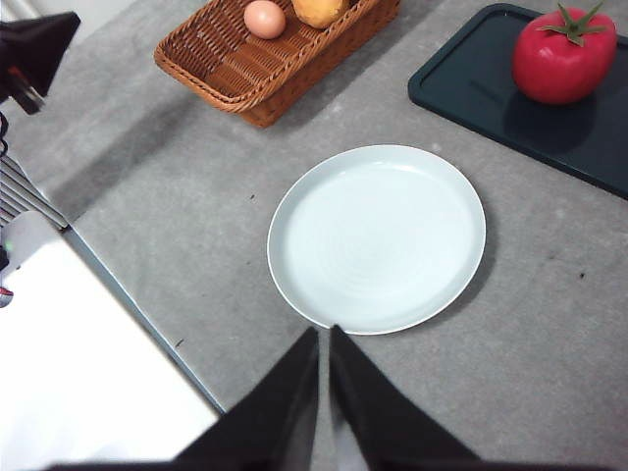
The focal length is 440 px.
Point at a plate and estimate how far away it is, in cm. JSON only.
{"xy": [377, 237], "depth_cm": 38.7}
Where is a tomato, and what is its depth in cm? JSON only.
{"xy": [563, 58], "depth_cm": 35.6}
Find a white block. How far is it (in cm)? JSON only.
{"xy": [89, 383], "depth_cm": 39.3}
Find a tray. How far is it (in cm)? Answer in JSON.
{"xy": [491, 99], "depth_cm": 43.0}
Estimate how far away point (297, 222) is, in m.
0.415
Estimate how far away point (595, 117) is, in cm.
38.8
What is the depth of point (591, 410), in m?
0.285
